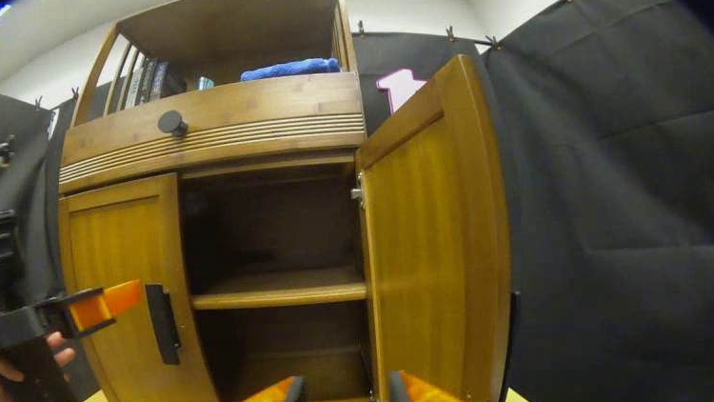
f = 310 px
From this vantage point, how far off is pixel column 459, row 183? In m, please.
Somewhere near 0.20 m.
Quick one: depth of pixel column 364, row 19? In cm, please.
149 cm from the camera.
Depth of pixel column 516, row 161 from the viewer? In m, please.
It's 1.25 m away.
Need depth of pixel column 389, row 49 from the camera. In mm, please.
Looks like 1412 mm.
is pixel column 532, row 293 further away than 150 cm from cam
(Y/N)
N
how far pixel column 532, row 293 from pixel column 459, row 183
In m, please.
roughly 1.18 m
